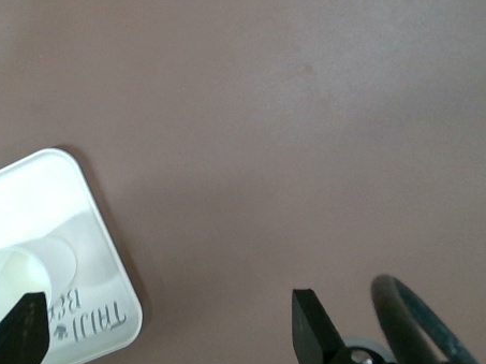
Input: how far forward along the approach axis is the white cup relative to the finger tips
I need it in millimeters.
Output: About 271 millimeters.
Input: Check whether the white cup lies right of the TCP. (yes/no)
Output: No.
